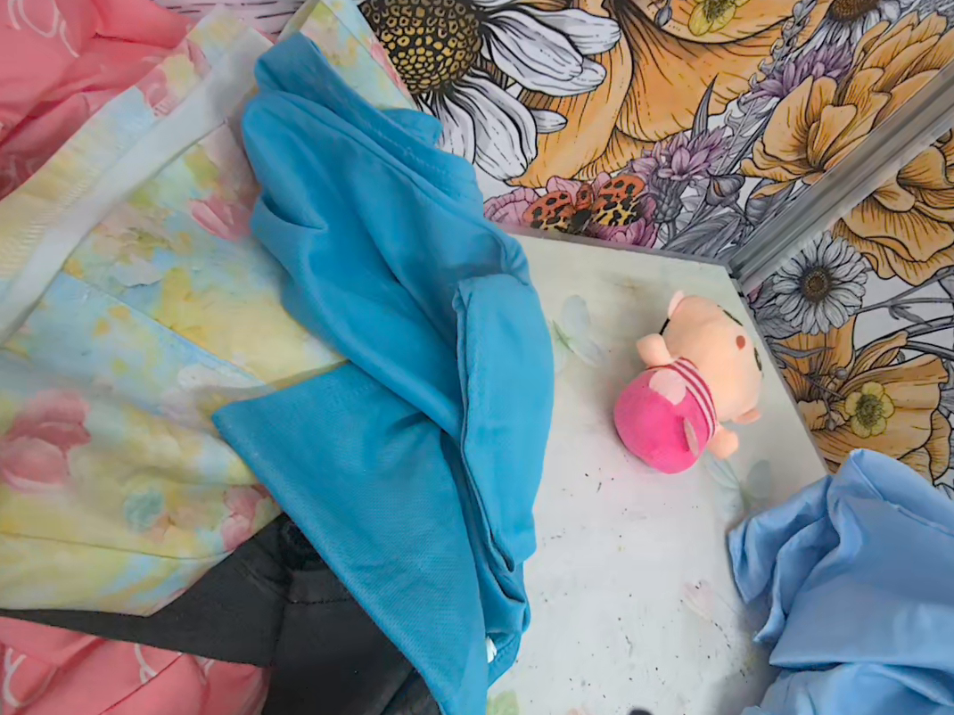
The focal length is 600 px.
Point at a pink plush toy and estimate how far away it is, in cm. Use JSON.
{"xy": [697, 386], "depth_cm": 53.0}
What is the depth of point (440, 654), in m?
0.24
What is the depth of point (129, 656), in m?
0.26
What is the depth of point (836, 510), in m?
0.52
